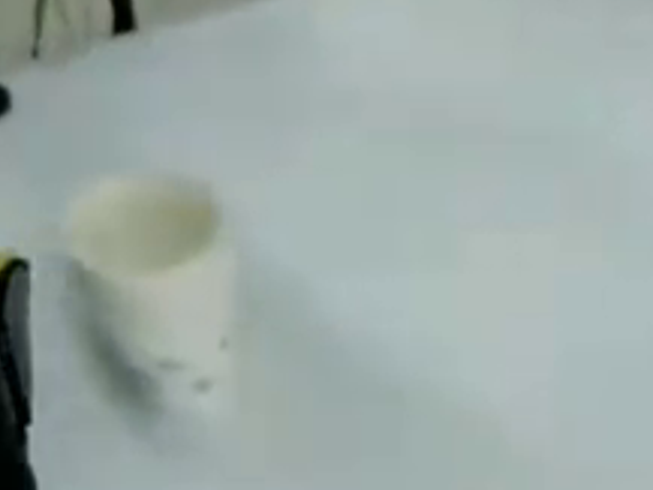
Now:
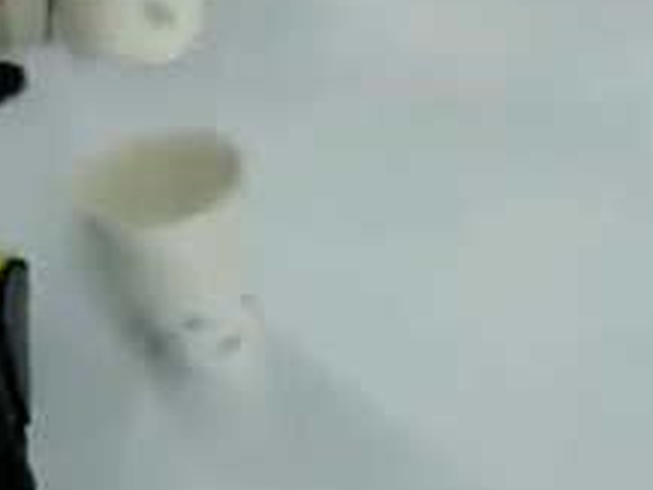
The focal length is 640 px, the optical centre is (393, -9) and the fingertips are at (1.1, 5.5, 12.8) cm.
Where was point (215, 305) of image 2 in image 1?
[190, 349]
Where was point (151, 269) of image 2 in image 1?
[128, 314]
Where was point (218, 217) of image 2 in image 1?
[193, 268]
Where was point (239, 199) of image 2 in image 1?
[216, 252]
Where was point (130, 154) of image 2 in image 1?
[108, 200]
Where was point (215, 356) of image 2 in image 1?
[190, 395]
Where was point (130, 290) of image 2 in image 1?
[108, 333]
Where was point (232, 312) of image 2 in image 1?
[208, 355]
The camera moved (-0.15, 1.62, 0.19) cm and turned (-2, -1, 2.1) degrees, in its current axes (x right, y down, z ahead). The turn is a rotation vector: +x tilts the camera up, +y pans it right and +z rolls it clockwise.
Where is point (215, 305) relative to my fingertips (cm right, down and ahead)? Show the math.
Same point in image 1: (190, 349)
Lens distortion: too large to triangulate
Depth by eye ≈ 23.9 cm
Right of the camera ≈ -7.5 cm
Down from the camera ≈ 13.3 cm
From the fingertips = (right, down, depth) - fingertips = (-7.5, 13.3, 23.9) - (1.1, 5.5, 12.8) = (-8.6, 7.8, 11.1) cm
Between the fingers? no
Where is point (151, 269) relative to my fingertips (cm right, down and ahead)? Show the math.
Same point in image 1: (128, 314)
Lens distortion: too large to triangulate
Depth by eye ≈ 22.1 cm
Right of the camera ≈ -9.5 cm
Down from the camera ≈ 10.9 cm
From the fingertips = (right, down, depth) - fingertips = (-9.5, 10.9, 22.1) - (1.1, 5.5, 12.8) = (-10.6, 5.4, 9.3) cm
Between the fingers? no
